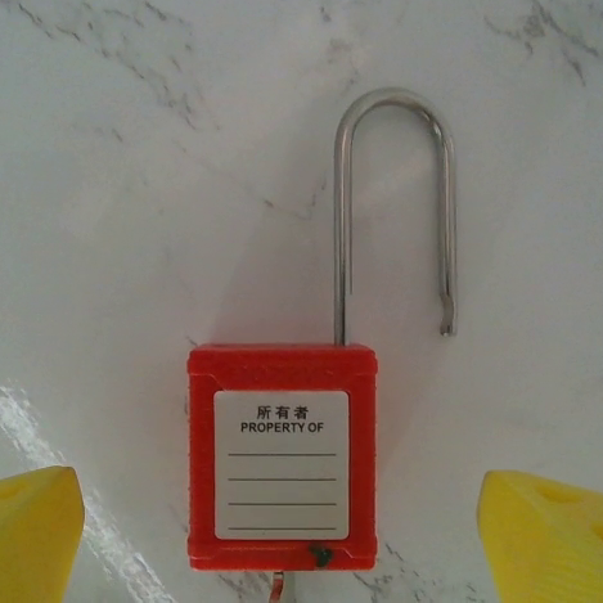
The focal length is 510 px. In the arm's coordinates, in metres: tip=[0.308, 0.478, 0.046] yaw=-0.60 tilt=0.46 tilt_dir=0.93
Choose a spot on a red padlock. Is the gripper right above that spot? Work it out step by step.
Red padlock: pixel (282, 413)
Where the gripper would land: (279, 476)
Gap right in the image ≈ 0.001 m
Gap up in the image ≈ 0.013 m
Image right, in the arm's axes = (cos(yaw), sin(yaw)) = (cos(-0.60), sin(-0.60)) = (0.825, -0.565)
Image up, in the arm's axes = (-sin(yaw), cos(yaw)) = (0.565, 0.825)
Move = gap right × image right + gap up × image up = 0.001 × (0.825, -0.565) + 0.013 × (0.565, 0.825) = (0.008, 0.010) m
Goal = tip + move = (0.308, 0.478) + (0.008, 0.010) = (0.316, 0.488) m
Length of the move = √(0.008² + 0.010²) = 0.013 m
Lined up (within 0.02 m)? 0.013 < 0.02, so yes
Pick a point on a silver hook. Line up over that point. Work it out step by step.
Silver hook: pixel (378, 98)
Where the gripper would land: (279, 476)
Gap right in the image ≈ 0.025 m
Gap up in the image ≈ 0.085 m
Image right, in the arm's axes = (cos(yaw), sin(yaw)) = (cos(-0.60), sin(-0.60)) = (0.825, -0.565)
Image up, in the arm's axes = (-sin(yaw), cos(yaw)) = (0.565, 0.825)
Move = gap right × image right + gap up × image up = 0.025 × (0.825, -0.565) + 0.085 × (0.565, 0.825) = (0.069, 0.056) m
Goal = tip + move = (0.308, 0.478) + (0.069, 0.056) = (0.377, 0.534) m
Length of the move = √(0.069² + 0.056²) = 0.089 m
Already lined up (within 0.02 m)? 0.089 ≥ 0.02, so no
